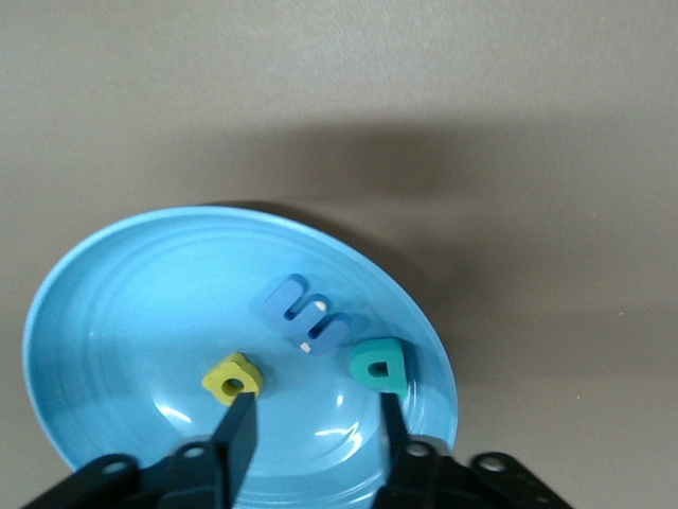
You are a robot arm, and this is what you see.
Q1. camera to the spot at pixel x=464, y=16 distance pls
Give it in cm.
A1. Roughly 14.3cm.

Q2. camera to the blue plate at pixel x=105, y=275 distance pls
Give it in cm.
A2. Roughly 17.9cm.

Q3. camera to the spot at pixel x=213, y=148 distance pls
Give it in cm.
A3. Roughly 16.7cm.

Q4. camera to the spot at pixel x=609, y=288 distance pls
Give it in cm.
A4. Roughly 17.7cm.

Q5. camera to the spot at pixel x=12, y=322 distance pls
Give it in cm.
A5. Roughly 20.9cm.

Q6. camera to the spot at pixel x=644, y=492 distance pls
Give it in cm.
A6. Roughly 21.9cm.

